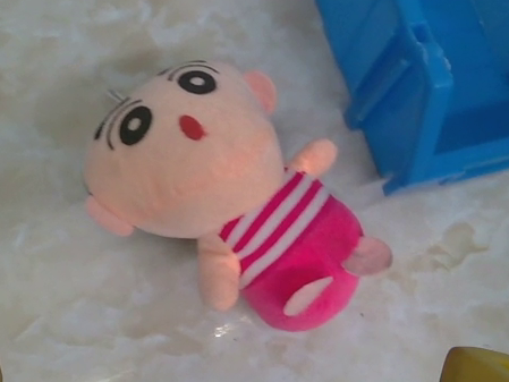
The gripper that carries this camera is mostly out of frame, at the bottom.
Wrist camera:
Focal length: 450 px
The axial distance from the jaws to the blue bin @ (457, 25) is 12.7 in.
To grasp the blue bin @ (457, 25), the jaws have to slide right.
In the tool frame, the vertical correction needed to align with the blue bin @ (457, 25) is 1.8 in up.
